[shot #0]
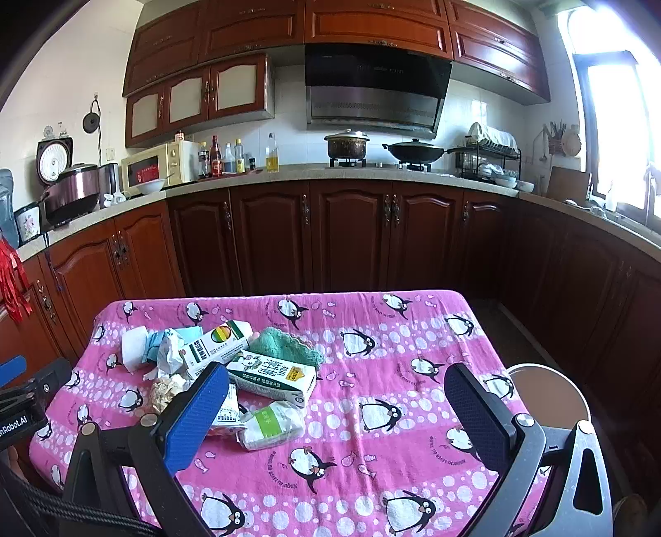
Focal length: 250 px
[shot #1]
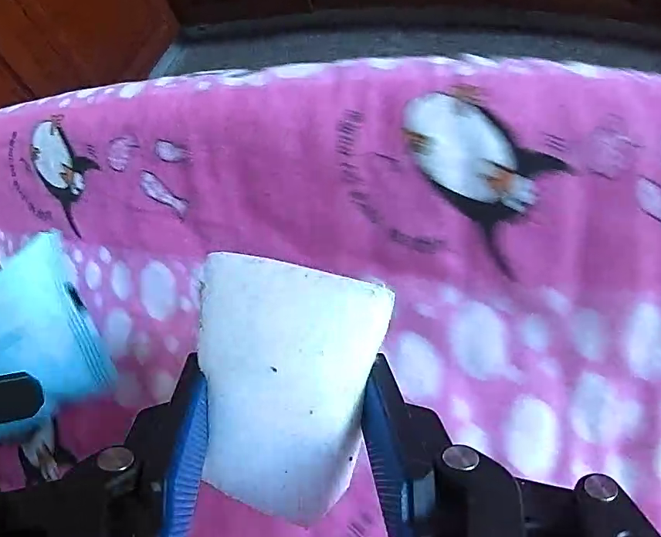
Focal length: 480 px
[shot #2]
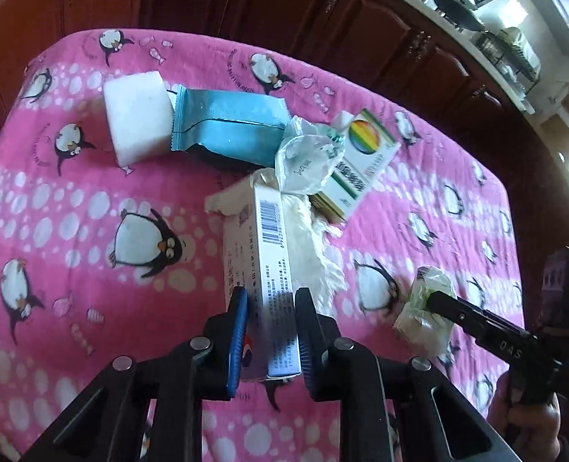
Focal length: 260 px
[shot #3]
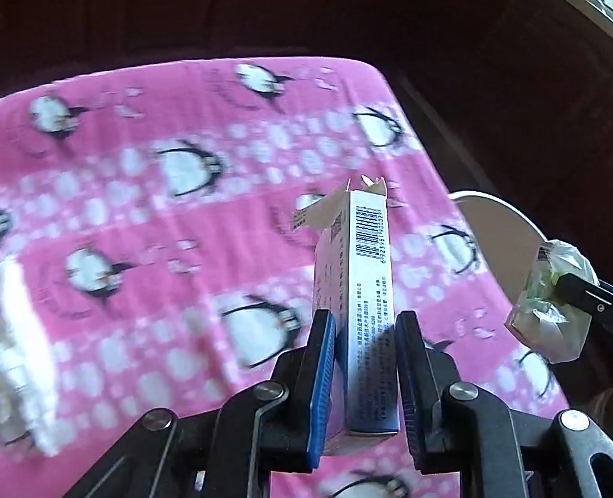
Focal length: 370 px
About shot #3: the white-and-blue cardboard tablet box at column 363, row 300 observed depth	116 millimeters
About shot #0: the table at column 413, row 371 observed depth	369 millimeters
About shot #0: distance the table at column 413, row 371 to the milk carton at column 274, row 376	208 millimeters
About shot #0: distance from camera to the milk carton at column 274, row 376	317 millimeters
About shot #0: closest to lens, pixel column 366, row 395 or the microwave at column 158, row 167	pixel column 366, row 395
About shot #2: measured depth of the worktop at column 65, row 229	139 millimeters
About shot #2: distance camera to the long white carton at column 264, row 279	121 millimeters
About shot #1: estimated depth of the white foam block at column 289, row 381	100 millimeters
